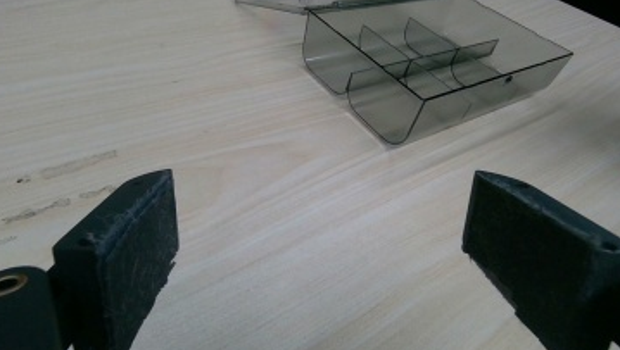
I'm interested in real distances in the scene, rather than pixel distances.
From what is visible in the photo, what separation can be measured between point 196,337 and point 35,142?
0.151 meters

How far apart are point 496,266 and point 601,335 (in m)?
0.023

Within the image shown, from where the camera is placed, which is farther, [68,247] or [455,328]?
[455,328]

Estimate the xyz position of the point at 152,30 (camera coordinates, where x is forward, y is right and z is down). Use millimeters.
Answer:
(309, -134, -124)

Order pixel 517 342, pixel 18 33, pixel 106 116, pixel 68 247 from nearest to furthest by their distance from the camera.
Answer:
pixel 68 247 → pixel 517 342 → pixel 106 116 → pixel 18 33

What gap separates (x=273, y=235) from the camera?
197mm

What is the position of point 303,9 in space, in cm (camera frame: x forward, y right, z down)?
(36.6, -0.7, -16.4)

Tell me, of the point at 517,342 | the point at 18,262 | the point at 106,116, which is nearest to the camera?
the point at 18,262

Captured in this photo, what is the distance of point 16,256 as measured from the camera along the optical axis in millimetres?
163

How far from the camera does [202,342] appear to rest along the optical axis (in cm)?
15.6

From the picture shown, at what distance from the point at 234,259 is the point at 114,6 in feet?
0.914

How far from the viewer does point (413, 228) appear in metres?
0.218

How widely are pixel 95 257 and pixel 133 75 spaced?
0.785 ft

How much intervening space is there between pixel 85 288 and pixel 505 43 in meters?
0.391

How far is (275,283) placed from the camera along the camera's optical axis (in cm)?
17.9

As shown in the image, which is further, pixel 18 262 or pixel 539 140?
pixel 539 140

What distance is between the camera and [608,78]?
397 mm

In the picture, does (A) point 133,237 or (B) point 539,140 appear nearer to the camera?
(A) point 133,237

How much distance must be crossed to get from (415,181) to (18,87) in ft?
0.877

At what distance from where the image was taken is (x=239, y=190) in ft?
0.697

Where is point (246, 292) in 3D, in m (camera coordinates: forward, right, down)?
(0.174, -0.030, 0.054)

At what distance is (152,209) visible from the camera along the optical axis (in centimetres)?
8.0

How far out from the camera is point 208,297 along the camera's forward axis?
168mm
